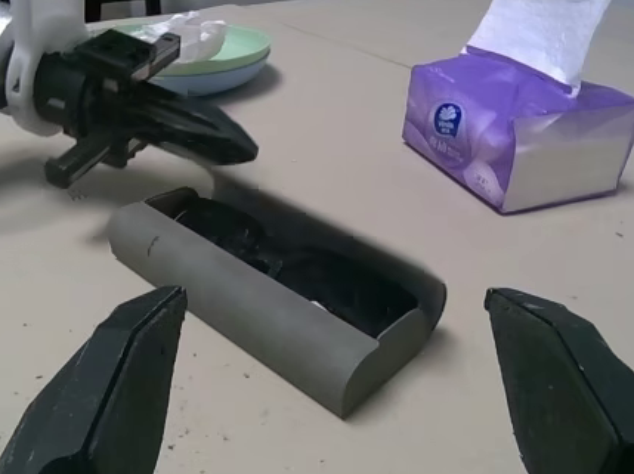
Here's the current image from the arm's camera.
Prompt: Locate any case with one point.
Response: (284, 296)

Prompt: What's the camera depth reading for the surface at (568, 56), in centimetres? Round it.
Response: Roughly 35 cm

